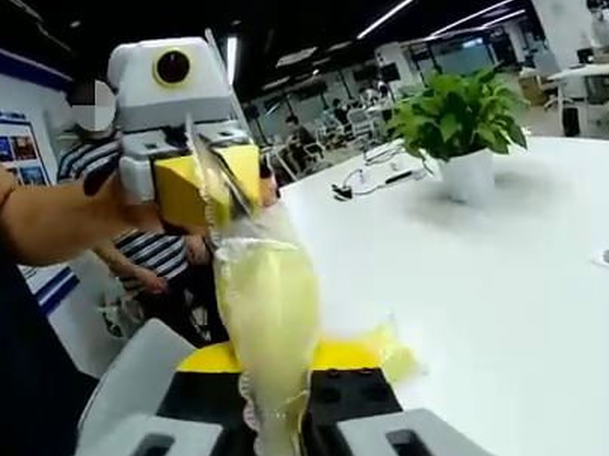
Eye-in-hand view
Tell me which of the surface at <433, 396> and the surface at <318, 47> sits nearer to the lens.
surface at <433, 396>
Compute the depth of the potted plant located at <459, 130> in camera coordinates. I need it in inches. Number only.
23.2
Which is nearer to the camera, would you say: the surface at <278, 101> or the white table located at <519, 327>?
white table located at <519, 327>
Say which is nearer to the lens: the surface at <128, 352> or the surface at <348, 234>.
surface at <128, 352>
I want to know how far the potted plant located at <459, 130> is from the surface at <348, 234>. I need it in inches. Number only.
15.9
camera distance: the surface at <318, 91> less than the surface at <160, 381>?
no
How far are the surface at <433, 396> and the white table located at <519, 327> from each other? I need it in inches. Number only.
5.9
